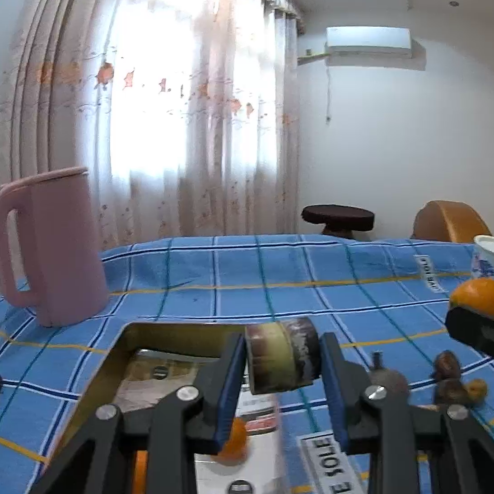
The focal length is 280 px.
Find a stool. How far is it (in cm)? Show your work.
Pixel: (337, 218)
Edges: (301, 216), (374, 226)
Size in pixels = √((374 − 301)² + (226 − 216)²) = 74 px
True size ≈ 59.5 cm
Depth = focal length × true size / size in pixels = 280 × 59.5 / 74 = 225.1 cm
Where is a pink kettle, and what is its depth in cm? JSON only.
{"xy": [51, 247], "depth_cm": 27.1}
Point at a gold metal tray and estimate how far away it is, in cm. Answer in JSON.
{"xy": [128, 337], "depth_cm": 24.7}
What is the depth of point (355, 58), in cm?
200.7
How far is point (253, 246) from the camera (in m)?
0.472
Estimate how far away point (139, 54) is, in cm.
81.0
